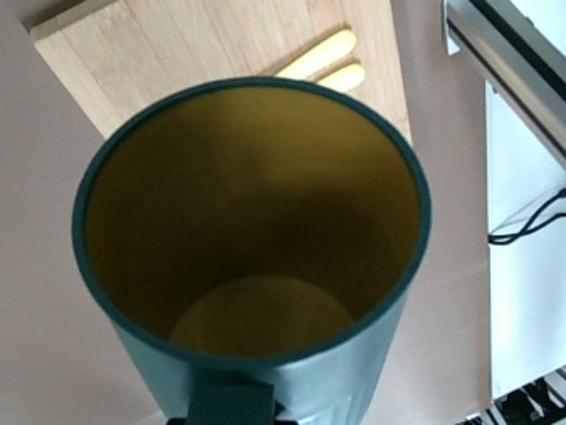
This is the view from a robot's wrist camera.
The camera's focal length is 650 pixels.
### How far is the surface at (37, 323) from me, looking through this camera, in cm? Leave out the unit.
65.4

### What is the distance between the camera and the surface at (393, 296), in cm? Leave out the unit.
13.9

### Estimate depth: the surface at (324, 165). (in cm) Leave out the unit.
18.3

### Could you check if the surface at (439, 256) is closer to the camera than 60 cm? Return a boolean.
False

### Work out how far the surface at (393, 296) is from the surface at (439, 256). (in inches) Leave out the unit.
29.8

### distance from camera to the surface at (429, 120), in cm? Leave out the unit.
64.6

